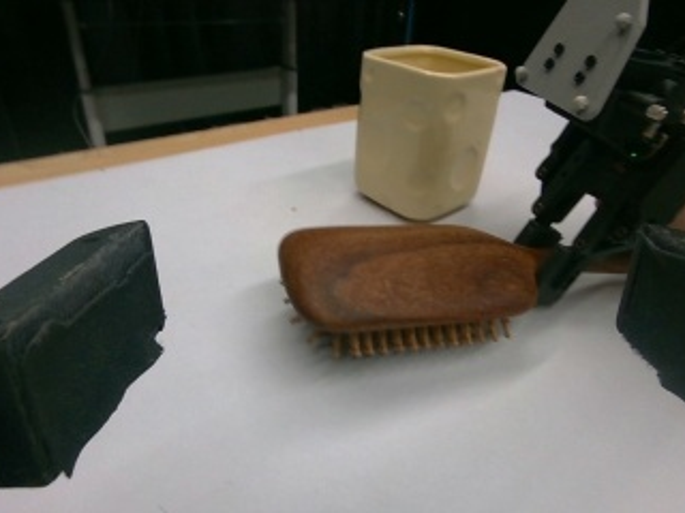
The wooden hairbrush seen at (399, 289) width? To grasp the wooden hairbrush seen at (399, 289), the gripper must open about 6.5 centimeters.
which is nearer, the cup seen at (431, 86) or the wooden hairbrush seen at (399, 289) The nearer to the camera, of the cup seen at (431, 86) and the wooden hairbrush seen at (399, 289), is the wooden hairbrush.
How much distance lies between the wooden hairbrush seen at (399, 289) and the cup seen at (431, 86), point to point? The distance of the wooden hairbrush seen at (399, 289) from the cup seen at (431, 86) is about 14.1 centimeters.
